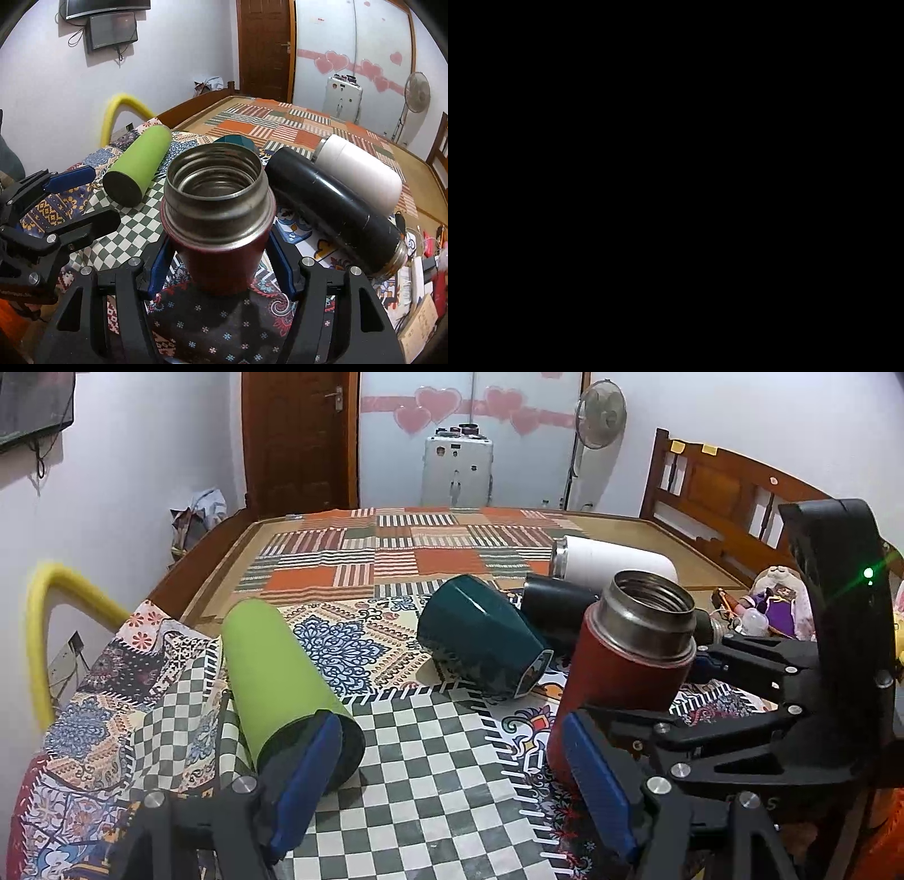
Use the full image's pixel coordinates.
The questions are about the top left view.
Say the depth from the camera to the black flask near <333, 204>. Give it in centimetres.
14.7 cm
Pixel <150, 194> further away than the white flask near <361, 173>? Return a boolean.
True
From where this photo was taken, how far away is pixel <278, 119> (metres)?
0.891 m
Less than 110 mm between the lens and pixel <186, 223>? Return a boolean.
True
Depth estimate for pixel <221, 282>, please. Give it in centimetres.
9.6 cm
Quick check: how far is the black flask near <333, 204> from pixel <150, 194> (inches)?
9.5 in
